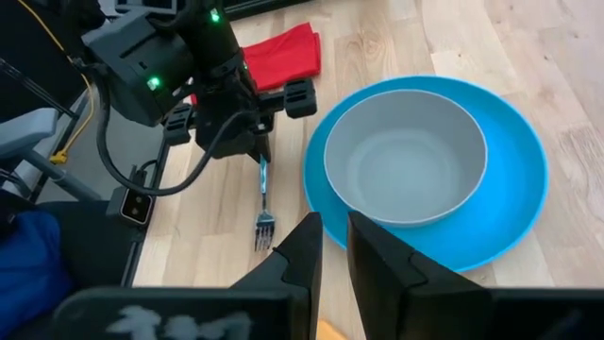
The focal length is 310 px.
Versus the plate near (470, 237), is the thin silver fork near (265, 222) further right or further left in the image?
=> Left
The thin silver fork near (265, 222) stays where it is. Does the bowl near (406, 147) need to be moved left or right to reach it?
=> Left
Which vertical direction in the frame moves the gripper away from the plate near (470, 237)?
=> Up
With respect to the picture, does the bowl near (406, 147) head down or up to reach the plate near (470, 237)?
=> Down
